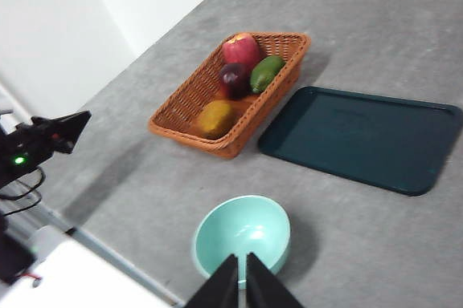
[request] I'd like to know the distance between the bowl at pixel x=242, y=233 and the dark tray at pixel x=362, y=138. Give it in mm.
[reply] 228 mm.
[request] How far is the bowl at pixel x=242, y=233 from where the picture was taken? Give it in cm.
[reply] 48.2 cm.
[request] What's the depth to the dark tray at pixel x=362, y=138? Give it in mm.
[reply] 534 mm.
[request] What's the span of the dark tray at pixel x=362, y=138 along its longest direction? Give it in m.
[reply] 0.271 m.
